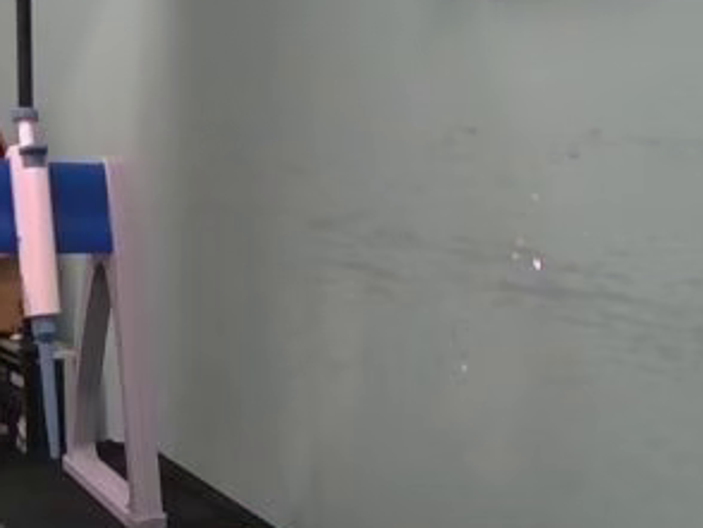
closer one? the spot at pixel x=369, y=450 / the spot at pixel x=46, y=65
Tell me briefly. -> The spot at pixel x=369, y=450, I think.
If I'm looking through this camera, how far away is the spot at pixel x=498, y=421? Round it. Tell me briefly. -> About 36 inches from the camera.
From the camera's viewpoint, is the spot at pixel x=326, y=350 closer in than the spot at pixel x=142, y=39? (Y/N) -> Y
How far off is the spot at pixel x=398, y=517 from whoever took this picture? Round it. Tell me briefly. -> 41 inches from the camera.
